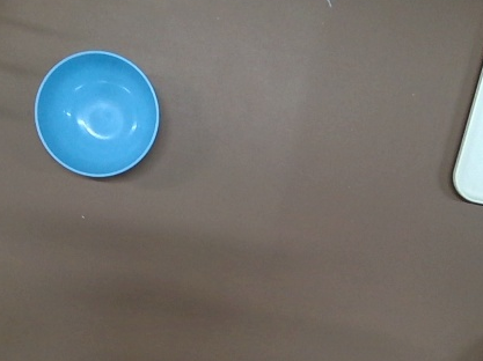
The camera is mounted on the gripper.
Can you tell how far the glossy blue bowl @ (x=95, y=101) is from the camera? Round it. 52 centimeters.
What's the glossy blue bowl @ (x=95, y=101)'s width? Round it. 14 centimeters.
